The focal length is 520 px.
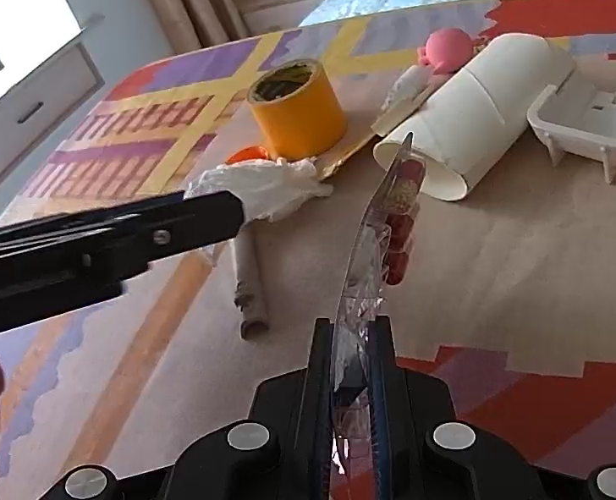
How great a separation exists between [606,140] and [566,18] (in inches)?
6.12

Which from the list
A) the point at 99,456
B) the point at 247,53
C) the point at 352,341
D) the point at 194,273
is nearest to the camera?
the point at 352,341

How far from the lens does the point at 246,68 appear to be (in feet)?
1.375

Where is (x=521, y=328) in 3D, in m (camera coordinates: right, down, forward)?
(0.072, 0.028, 0.166)

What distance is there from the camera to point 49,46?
60.06 inches

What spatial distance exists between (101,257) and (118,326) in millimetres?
140

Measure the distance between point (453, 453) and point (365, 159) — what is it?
0.684 feet

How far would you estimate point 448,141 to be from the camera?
0.204m

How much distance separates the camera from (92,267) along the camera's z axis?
13.2 centimetres

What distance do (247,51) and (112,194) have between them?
18.4 cm

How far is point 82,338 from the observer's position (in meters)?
0.266

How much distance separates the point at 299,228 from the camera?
0.252 meters

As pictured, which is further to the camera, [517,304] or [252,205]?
[252,205]

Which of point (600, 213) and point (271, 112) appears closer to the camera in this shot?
point (600, 213)

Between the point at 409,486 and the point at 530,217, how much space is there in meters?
0.153

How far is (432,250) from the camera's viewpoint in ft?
0.678

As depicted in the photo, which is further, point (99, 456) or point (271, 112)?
point (271, 112)

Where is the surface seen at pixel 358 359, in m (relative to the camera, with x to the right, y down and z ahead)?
(0.010, 0.023, 0.107)

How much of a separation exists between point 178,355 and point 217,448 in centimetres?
15.8

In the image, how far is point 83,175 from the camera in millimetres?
417

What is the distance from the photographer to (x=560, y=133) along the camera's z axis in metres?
0.189

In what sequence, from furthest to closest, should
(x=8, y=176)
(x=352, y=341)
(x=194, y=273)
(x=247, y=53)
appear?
(x=8, y=176) → (x=247, y=53) → (x=194, y=273) → (x=352, y=341)

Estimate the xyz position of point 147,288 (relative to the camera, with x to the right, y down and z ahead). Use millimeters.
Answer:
(-86, 21, 270)
